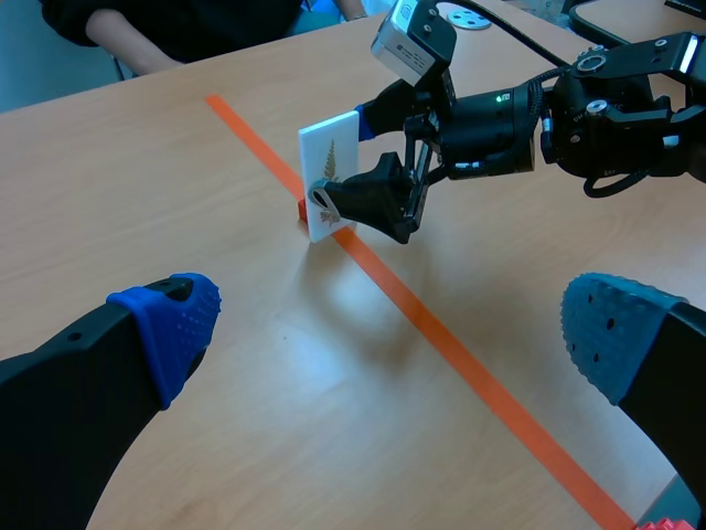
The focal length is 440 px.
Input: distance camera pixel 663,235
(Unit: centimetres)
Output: 41.2 cm
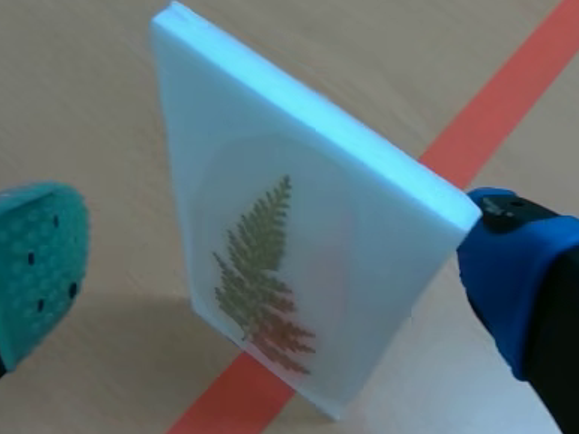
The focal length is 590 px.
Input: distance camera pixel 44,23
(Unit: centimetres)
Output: 24.8 cm
